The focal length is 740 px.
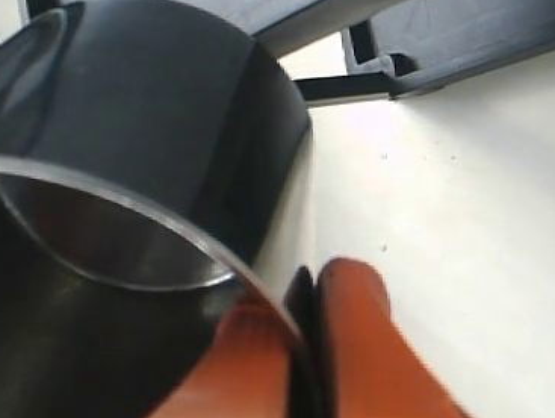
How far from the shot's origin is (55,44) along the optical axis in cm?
11.3

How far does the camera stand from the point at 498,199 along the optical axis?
33.9 centimetres

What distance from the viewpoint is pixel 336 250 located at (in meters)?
0.442

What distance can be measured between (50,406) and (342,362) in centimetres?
8.7

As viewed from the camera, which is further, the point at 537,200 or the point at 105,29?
the point at 537,200

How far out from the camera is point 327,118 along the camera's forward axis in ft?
1.397

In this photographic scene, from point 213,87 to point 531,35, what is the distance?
0.725 feet

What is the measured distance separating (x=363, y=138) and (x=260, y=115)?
11.56 inches

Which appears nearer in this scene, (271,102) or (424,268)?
(271,102)

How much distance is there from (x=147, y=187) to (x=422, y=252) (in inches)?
12.22

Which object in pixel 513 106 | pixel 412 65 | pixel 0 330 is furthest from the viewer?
pixel 412 65

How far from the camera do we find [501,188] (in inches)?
13.23

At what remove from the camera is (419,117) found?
0.368m

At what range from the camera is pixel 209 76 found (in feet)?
0.375

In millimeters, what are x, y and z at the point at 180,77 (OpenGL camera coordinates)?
(-14, 19, -110)

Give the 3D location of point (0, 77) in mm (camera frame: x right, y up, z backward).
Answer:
(-39, 18, -105)

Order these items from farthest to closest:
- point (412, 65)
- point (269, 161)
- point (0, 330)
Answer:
point (412, 65)
point (0, 330)
point (269, 161)

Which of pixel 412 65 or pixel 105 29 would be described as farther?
pixel 412 65

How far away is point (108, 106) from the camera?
3.91 inches

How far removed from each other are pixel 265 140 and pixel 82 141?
0.031m

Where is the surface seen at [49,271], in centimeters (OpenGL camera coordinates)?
(-4.8, -1.3, -16.4)

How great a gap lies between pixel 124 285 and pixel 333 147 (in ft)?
0.882

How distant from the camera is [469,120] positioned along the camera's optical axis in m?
0.343
